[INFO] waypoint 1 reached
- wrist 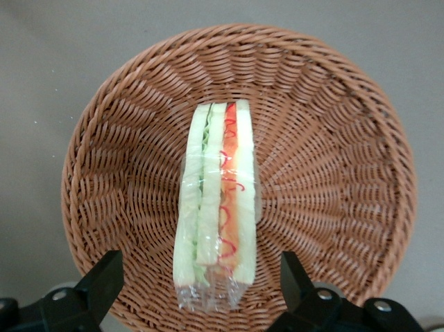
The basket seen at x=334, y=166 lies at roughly 25.8cm from the camera.
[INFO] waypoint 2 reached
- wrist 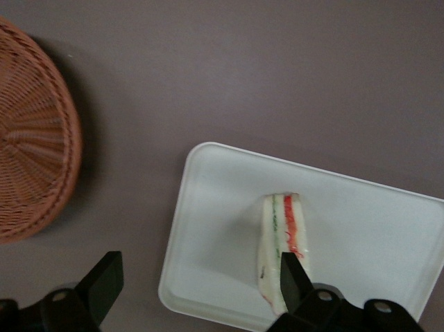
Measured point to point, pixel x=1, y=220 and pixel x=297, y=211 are 40.4cm apart.
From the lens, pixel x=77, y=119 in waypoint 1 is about 26.3cm away.
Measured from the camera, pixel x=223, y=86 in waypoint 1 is 24.6cm away.
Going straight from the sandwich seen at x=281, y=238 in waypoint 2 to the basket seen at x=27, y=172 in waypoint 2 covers 35.6cm.
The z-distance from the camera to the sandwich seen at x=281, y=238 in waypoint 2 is 32.7cm.
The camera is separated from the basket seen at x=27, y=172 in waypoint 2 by 37.2cm.
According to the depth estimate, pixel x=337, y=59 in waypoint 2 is 33.3cm from the camera.
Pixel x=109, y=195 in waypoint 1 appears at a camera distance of 25.1cm.
